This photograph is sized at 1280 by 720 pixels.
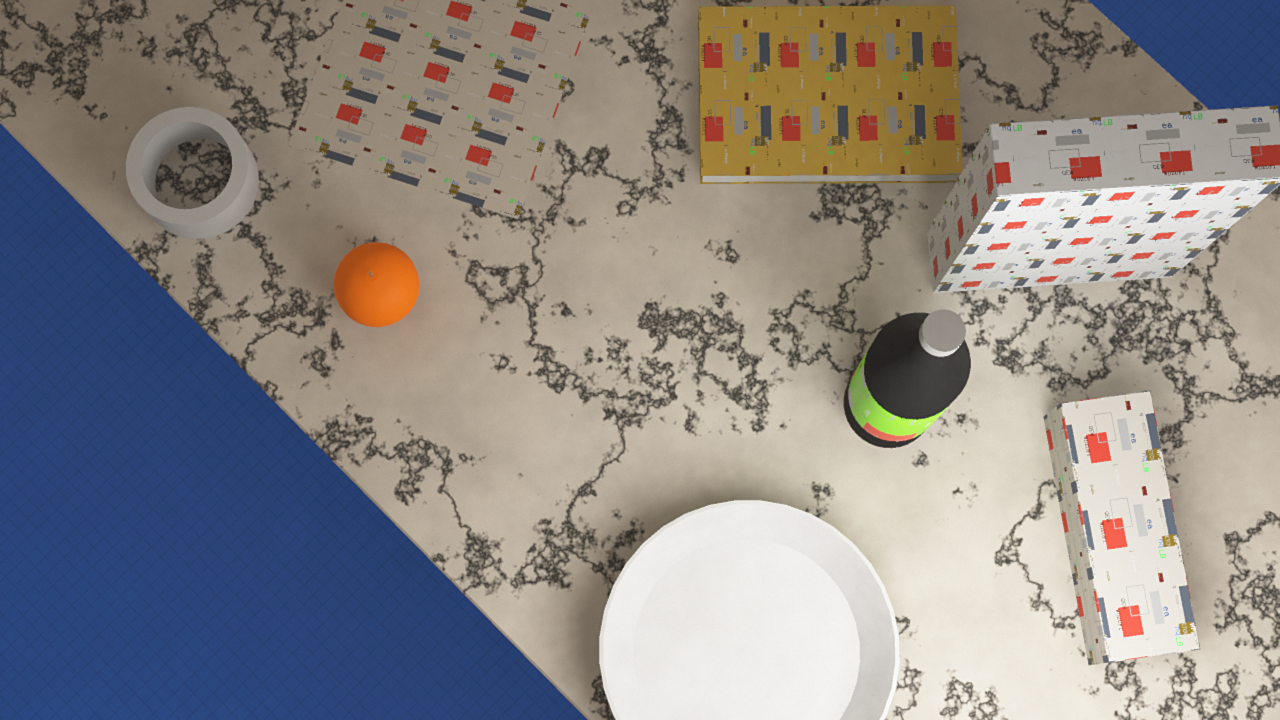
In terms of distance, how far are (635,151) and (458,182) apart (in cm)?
15.5

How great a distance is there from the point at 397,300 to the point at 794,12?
1.390 feet

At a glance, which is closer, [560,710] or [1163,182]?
[1163,182]

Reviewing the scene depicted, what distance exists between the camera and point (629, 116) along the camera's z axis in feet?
5.53

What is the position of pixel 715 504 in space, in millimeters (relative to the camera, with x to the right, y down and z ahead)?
(61, 117, 1576)

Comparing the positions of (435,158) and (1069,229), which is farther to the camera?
(435,158)

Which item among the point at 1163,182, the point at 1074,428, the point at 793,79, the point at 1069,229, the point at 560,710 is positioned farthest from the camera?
the point at 560,710

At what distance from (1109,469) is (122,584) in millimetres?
1255

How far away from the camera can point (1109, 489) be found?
1.55 meters

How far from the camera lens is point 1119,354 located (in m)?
1.65

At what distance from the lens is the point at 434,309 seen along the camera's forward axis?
5.419 feet

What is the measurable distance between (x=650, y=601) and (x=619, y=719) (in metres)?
0.11

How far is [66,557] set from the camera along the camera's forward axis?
7.593 ft

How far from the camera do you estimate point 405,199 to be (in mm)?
1670

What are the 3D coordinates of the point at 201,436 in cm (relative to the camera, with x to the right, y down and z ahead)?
(-52.8, 9.2, 234.2)

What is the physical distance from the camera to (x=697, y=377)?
164.1 cm

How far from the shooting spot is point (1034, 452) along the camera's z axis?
5.346 feet
